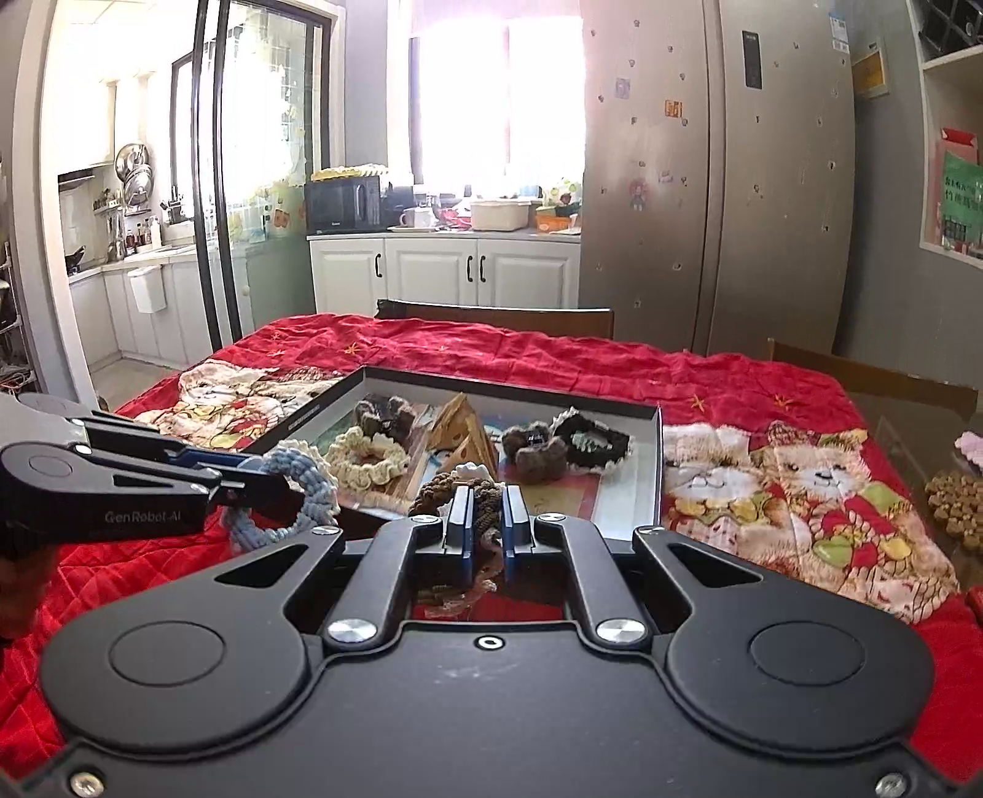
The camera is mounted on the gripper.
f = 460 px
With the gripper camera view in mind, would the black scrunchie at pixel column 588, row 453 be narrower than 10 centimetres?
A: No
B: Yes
B

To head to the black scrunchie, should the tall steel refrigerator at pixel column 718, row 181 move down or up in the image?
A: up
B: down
B

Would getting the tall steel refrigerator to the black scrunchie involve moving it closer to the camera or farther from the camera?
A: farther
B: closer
B

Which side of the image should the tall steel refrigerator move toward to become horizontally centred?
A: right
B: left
B

